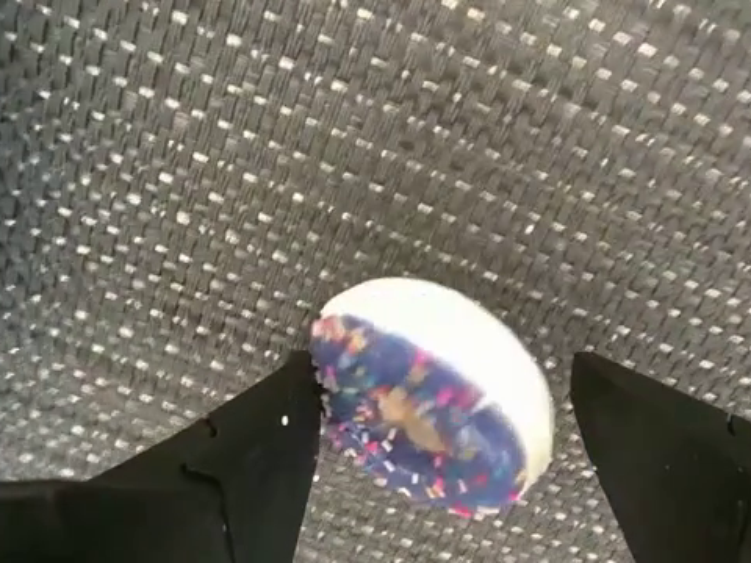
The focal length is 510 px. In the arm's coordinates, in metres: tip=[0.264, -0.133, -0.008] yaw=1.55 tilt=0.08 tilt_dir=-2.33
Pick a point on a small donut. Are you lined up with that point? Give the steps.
Small donut: at (431, 407)
Going straight down, the gripper lands at: (452, 375)
Error right in the image: about -0.005 m
Error up in the image: about 0.004 m
Image right, in the arm's axes = (cos(yaw), sin(yaw)) = (cos(1.55), sin(1.55)) = (0.021, 1.000)
Image up, in the arm's axes = (-sin(yaw), cos(yaw)) = (-1.000, 0.021)
Move = error right * image right + error up * image up = -0.005 * (0.021, 1.000) + 0.004 * (-1.000, 0.021) = (-0.004, -0.005) m
New position = tip + move = (0.264, -0.133) + (-0.004, -0.005) = (0.260, -0.138) m
Length of the move = sqrt((-0.004)^2 + (-0.005)^2) = 0.006 m
Lined up (within 0.02 m)? 0.006 < 0.02, so yes
